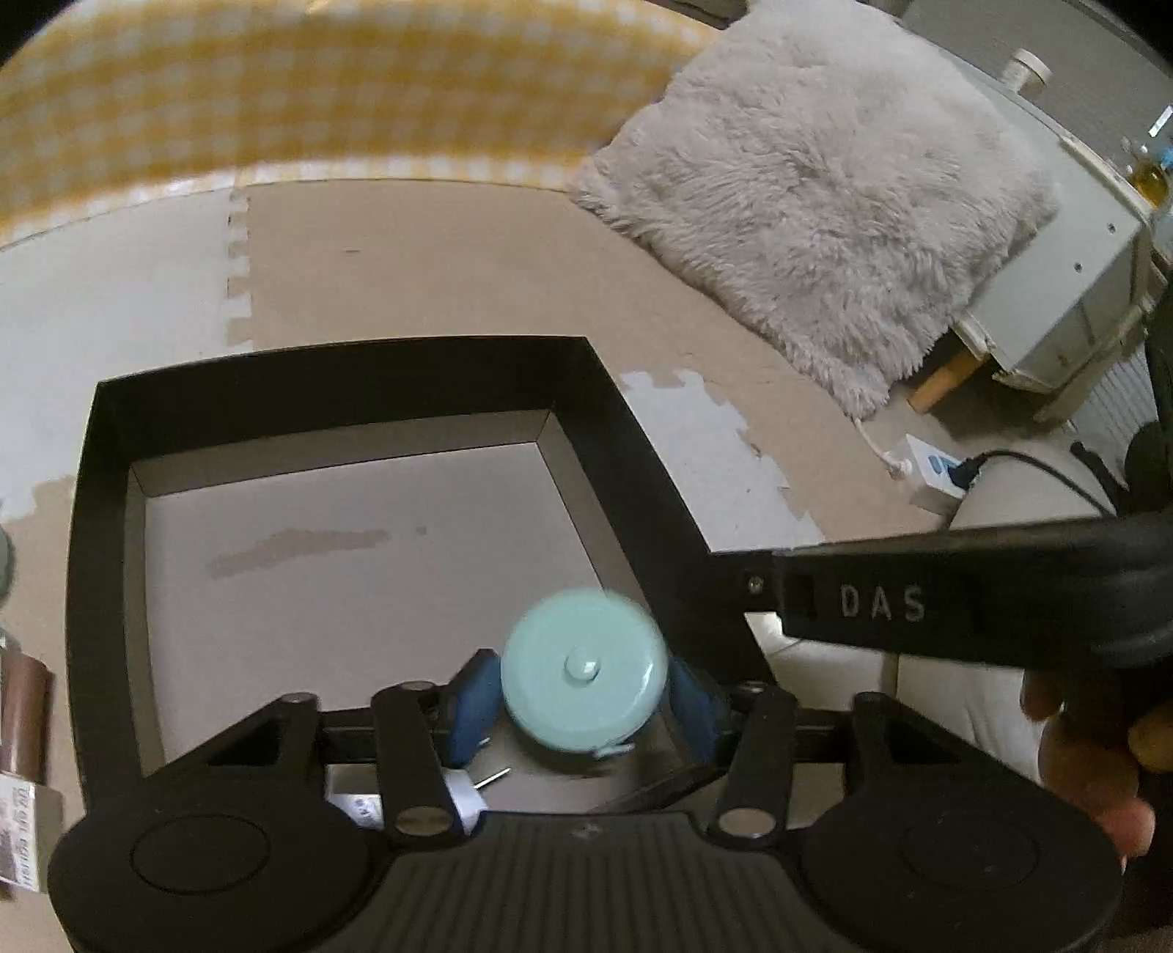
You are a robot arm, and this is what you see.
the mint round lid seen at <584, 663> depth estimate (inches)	5.5
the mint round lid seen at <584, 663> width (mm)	43
